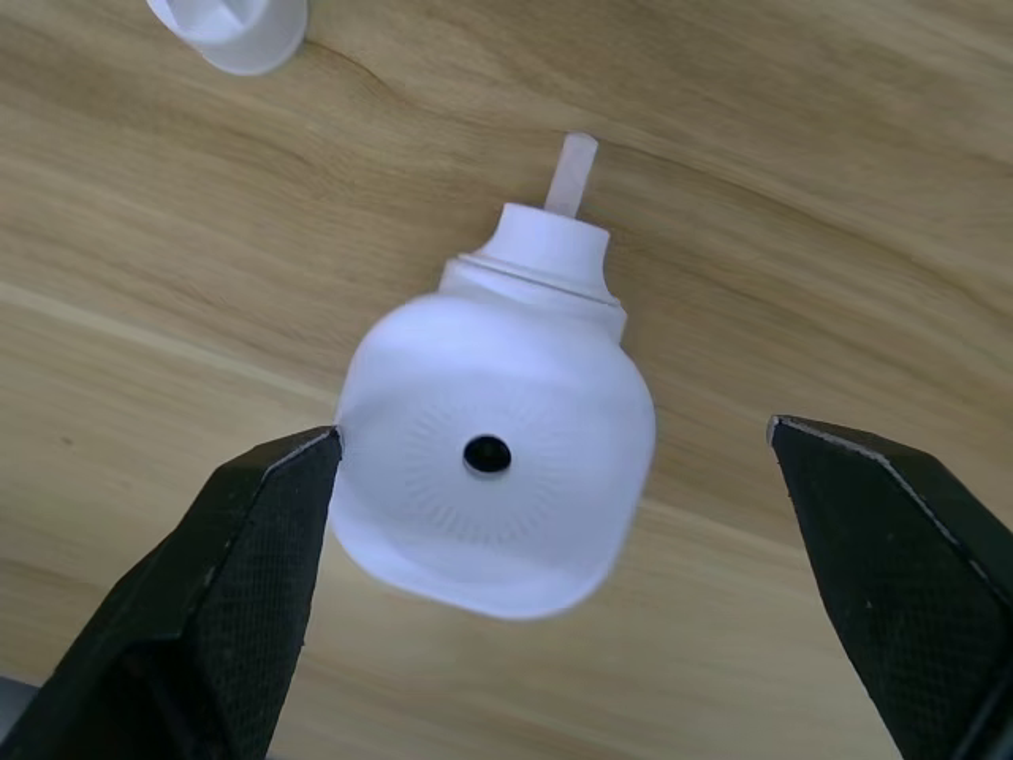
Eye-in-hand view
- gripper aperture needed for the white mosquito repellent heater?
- 4.8 centimetres
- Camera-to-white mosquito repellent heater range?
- 10.1 centimetres
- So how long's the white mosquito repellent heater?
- 9.3 centimetres
